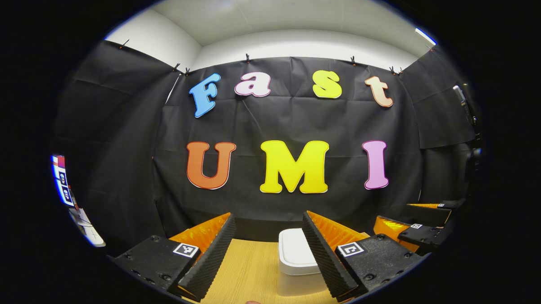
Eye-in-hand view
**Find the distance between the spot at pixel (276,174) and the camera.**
~70.3 cm

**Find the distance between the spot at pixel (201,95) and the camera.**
~87.7 cm

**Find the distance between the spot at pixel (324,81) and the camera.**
~78.9 cm

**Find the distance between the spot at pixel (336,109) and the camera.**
~74.6 cm

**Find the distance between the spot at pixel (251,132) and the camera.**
~77.8 cm

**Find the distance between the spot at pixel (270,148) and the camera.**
~72.7 cm

